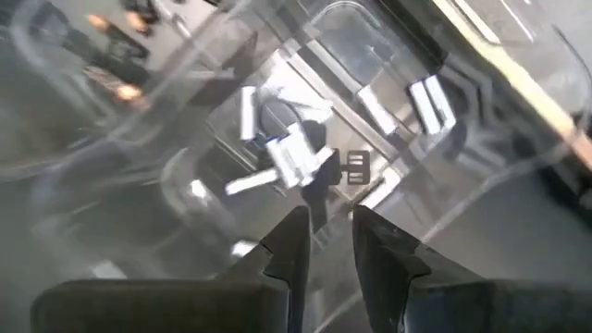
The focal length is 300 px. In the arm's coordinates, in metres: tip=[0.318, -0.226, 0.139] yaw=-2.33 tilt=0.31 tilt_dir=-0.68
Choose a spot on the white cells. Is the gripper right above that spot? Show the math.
White cells: at (295, 159)
Going straight down, the gripper lands at: (316, 181)
Error right in the image ≈ -0.016 m
Error up in the image ≈ 0.019 m
Image right, in the arm's axes = (cos(yaw), sin(yaw)) = (cos(-2.33), sin(-2.33)) = (-0.688, -0.725)
Image up, in the arm's axes = (-sin(yaw), cos(yaw)) = (0.725, -0.688)
Move = error right × image right + error up × image up = -0.016 × (-0.688, -0.725) + 0.019 × (0.725, -0.688) = (0.025, -0.001) m
Target = tip + move = (0.318, -0.226) + (0.025, -0.001) = (0.343, -0.227) m
Length of the move = √(0.025² + (-0.001)²) = 0.025 m
Lined up (within 0.02 m)? 0.025 ≥ 0.02, so no
